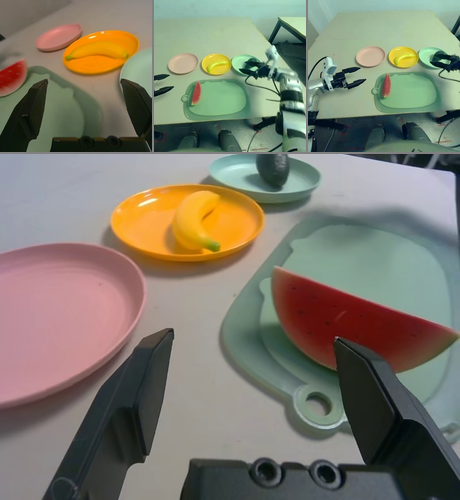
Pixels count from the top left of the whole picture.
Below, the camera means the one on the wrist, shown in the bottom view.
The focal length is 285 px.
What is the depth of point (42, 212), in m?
0.422
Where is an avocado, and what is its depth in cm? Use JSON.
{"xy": [273, 168], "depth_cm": 48.8}
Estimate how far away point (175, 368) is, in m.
0.237
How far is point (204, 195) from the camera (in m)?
0.393
